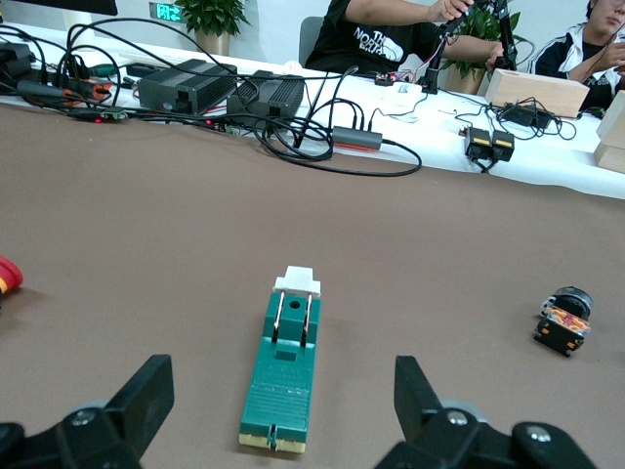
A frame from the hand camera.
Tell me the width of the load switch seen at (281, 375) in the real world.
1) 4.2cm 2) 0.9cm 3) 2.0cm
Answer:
1
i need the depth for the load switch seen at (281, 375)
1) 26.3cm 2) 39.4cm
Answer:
1
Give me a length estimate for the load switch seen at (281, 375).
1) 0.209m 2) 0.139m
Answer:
2
